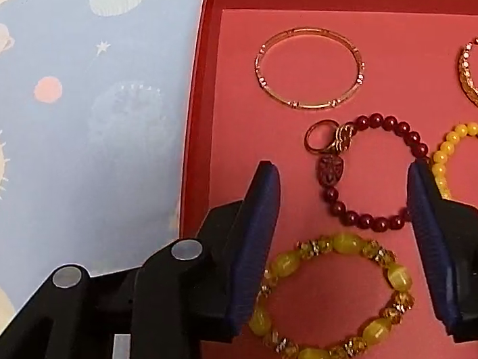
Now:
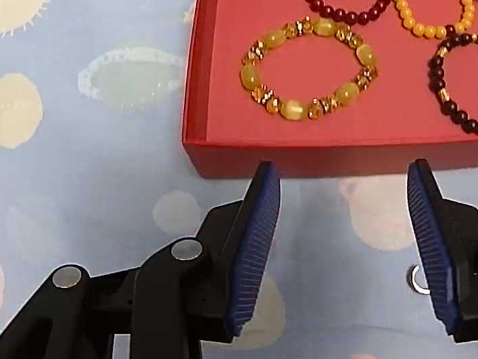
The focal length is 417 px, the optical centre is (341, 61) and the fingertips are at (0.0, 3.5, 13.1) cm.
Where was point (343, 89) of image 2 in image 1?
[372, 328]
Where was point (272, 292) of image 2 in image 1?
out of view
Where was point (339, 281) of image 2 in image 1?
out of view
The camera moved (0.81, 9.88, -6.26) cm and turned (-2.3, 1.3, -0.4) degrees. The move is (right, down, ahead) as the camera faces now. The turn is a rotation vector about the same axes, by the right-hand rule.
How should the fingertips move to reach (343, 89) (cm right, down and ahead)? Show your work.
Same point in image 1: (372, 328)
Lens distortion: too large to triangulate
Estimated depth ≈ 22.5 cm
Right of the camera = (x − centre x) × depth / focal length = (343 − 341) × 22.5 / 417 = 0.1 cm
Down from the camera = (y − centre y) × depth / focal length = (89 − 61) × 22.5 / 417 = 1.5 cm
Offset = (right, down, depth) − fingertips = (0.1, 1.5, 22.5) − (0.0, 3.5, 13.1) = (0.1, -2.0, 9.4) cm
Is that point where the fingertips would close? no
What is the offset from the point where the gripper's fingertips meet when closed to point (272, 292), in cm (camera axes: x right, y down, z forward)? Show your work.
Same point in image 1: out of view, so can't triangulate
Estimated depth ≈ 17.1 cm
Right of the camera ≈ -3.2 cm
Down from the camera ≈ 10.8 cm
Offset = (right, down, depth) − fingertips = (-3.2, 10.8, 17.1) − (0.0, 3.5, 13.1) = (-3.2, 7.3, 4.0) cm
Is that point where the fingertips would close? no
